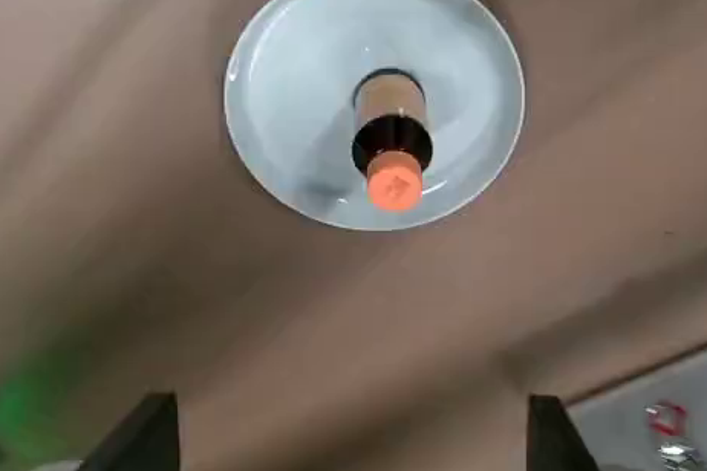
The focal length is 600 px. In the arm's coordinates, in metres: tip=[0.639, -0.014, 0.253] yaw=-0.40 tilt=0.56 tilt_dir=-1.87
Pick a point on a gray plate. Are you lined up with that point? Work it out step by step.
Gray plate: at (302, 89)
Where the gripper would land: (353, 35)
Error right in the image ≈ -0.033 m
Error up in the image ≈ -0.035 m
Image right, in the arm's axes = (cos(yaw), sin(yaw)) = (cos(-0.40), sin(-0.40)) = (0.921, -0.389)
Image up, in the arm's axes = (-sin(yaw), cos(yaw)) = (0.389, 0.921)
Move = error right × image right + error up × image up = -0.033 × (0.921, -0.389) + (-0.035) × (0.389, 0.921) = (-0.044, -0.019) m
Goal = tip + move = (0.639, -0.014) + (-0.044, -0.019) = (0.595, -0.033) m
Length of the move = √((-0.044)² + (-0.019)²) = 0.048 m
Lined up (within 0.02 m)? 0.048 ≥ 0.02, so no
